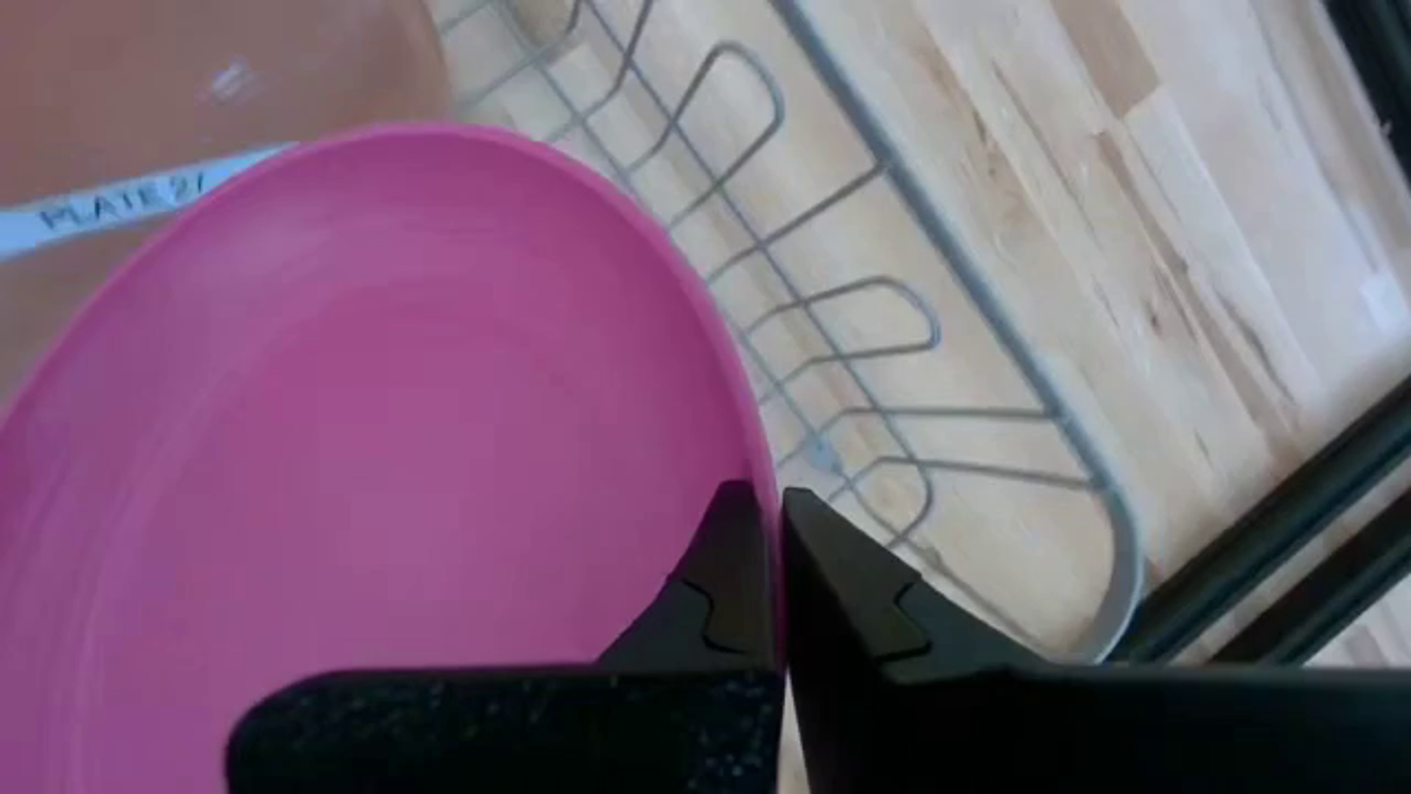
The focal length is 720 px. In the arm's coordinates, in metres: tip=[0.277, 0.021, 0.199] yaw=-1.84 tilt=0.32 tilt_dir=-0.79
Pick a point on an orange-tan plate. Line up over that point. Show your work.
Orange-tan plate: pixel (199, 89)
Where the gripper would land: (663, 407)
Error right in the image ≈ -0.176 m
Error up in the image ≈ 0.125 m
Image right, in the arm's axes = (cos(yaw), sin(yaw)) = (cos(-1.84), sin(-1.84)) = (-0.266, -0.964)
Image up, in the arm's axes = (-sin(yaw), cos(yaw)) = (0.964, -0.266)
Move = error right × image right + error up × image up = -0.176 × (-0.266, -0.964) + 0.125 × (0.964, -0.266) = (0.167, 0.136) m
New position = tip + move = (0.277, 0.021) + (0.167, 0.136) = (0.444, 0.157) m
Length of the move = √(0.167² + 0.136²) = 0.215 m
Lined up before the move (within 0.02 m)? 0.215 ≥ 0.02, so no
